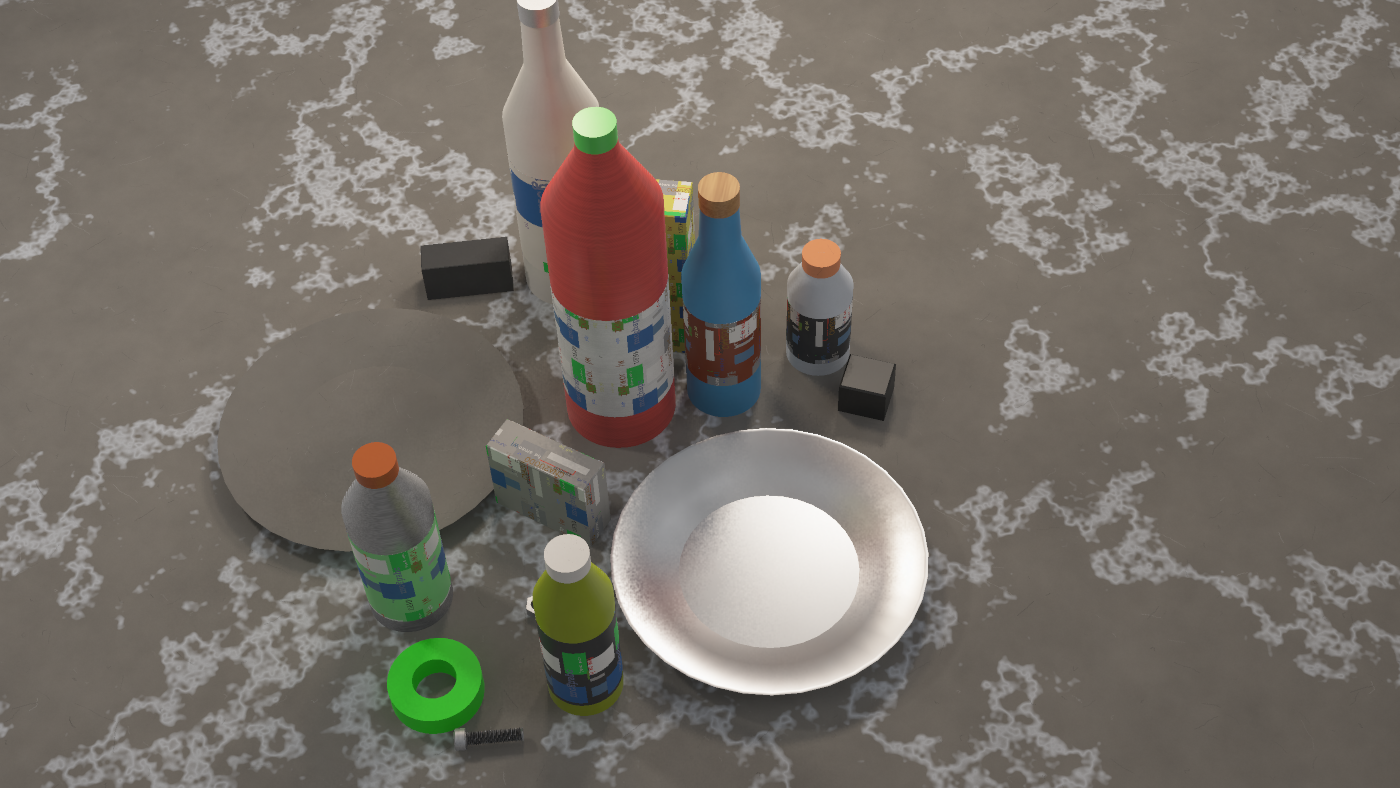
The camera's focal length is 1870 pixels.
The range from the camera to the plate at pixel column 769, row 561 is 1.41 metres.
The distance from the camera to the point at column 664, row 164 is 1.68 metres.
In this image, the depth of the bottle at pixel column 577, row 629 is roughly 1.25 metres.
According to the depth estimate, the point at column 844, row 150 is 1.69 metres from the camera.
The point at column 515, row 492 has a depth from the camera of 1.43 metres.
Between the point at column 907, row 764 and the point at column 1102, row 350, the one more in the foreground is the point at column 907, row 764.
